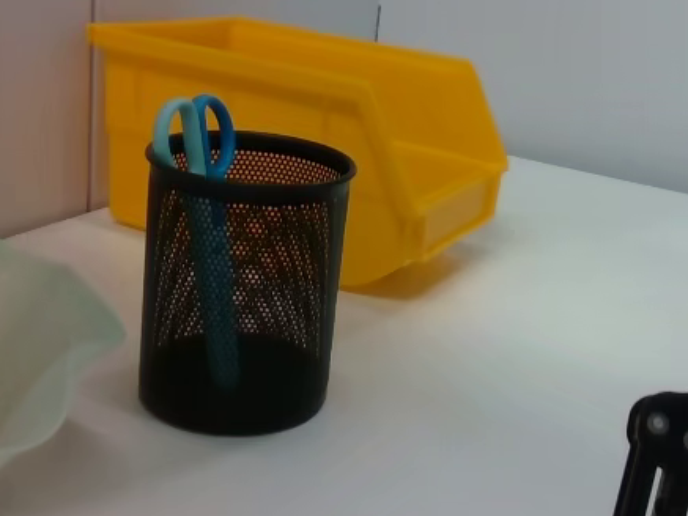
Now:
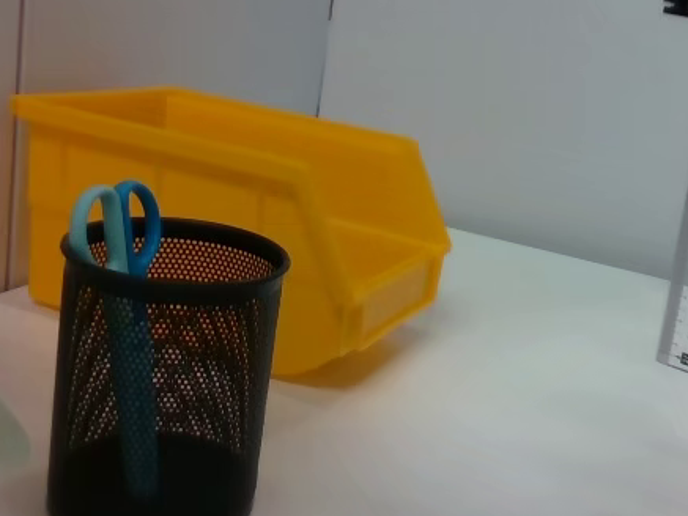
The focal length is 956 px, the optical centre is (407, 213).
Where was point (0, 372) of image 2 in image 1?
[89, 282]
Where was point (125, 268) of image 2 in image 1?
[204, 173]
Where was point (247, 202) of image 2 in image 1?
[313, 120]
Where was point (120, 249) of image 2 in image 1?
[199, 157]
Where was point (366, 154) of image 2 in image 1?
[424, 77]
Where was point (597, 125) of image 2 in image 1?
[656, 48]
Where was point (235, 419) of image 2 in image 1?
[308, 314]
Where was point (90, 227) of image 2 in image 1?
[171, 137]
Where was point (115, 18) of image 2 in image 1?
out of view
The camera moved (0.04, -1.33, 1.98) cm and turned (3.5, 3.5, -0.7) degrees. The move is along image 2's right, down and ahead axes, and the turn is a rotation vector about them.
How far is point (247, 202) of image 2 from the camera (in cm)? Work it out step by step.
In image 1: (313, 120)
Lens distortion: small
Without the rotation = (313, 120) rotated by (-3.5, -3.5, 0.7) degrees = (255, 177)
Parallax in y = 177 - 202 = -25 px
Pixels from centre = 177 - 213 = -36 px
Depth = (focal length × move down - pixels from centre × move ahead) / parallax = (956 × (-1.33) - (-36) × 1.98) / (-25) = (-1271.48 - (-71.28)) / (-25) = -1200.2 / (-25) = 48.0 cm
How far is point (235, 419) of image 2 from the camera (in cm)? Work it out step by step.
In image 1: (308, 314)
Lens distortion: small
Without the rotation = (308, 314) rotated by (-3.5, -3.5, 0.7) degrees = (246, 373)
Parallax in y = 373 - 419 = -46 px
Pixels from centre = 373 - 213 = 160 px
Depth = (focal length × move down - pixels from centre × move ahead) / parallax = (956 × (-1.33) - 160 × 1.98) / (-46) = (-1271.48 - 316.8) / (-46) = -1588.28 / (-46) = 34.5 cm
